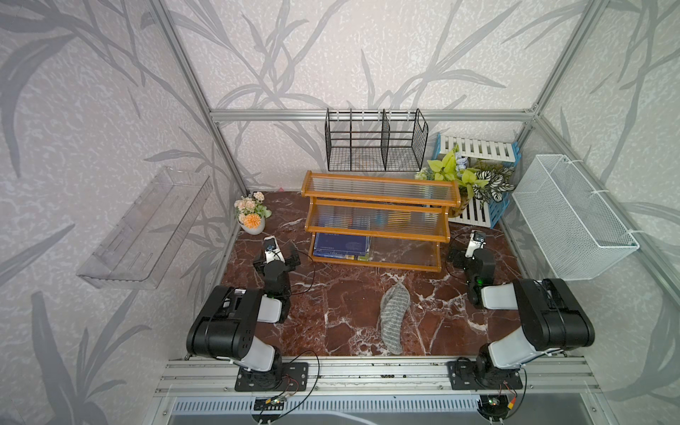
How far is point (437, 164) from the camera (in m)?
0.944
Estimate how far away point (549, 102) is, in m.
0.907
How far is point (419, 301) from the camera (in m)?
0.899
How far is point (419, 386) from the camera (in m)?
0.739
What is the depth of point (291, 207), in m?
1.175
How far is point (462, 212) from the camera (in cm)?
112.7
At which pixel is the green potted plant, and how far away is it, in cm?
(452, 166), 94.3 cm
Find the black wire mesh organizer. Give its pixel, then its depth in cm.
(368, 140), 107.3 cm
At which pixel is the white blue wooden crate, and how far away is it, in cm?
(486, 213), 113.3 cm
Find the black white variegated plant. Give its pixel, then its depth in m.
(497, 175), 0.913 m
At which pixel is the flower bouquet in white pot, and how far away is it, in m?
(251, 212), 0.999 m
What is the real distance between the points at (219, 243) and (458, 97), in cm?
108.9
